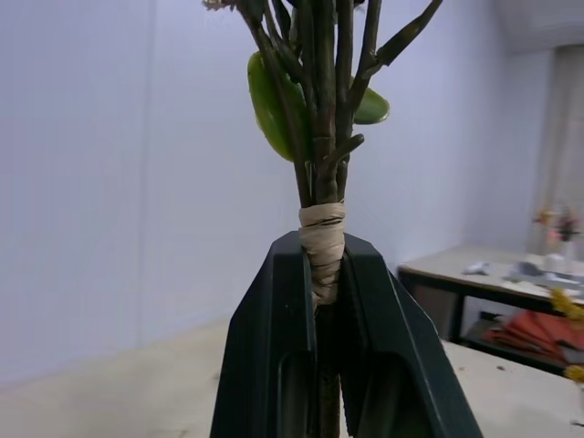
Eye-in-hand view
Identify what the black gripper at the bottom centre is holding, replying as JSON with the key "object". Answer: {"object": "bundle of plant stems"}
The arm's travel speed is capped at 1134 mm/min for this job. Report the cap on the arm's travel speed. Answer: 1134 mm/min
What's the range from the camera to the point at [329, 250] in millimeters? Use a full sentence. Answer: Seen from the camera, the point at [329, 250] lies at a depth of 76 mm.
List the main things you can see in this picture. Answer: Tied plant stems, black gripper fingers, white panels, tables, folded reddish cloth
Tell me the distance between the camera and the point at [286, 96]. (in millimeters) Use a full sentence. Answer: Along the camera's viewing axis, the point at [286, 96] is 78 mm out.
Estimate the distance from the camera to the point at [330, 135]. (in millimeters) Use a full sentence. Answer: The point at [330, 135] sits 78 mm from the camera.
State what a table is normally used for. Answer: Holding things or working on
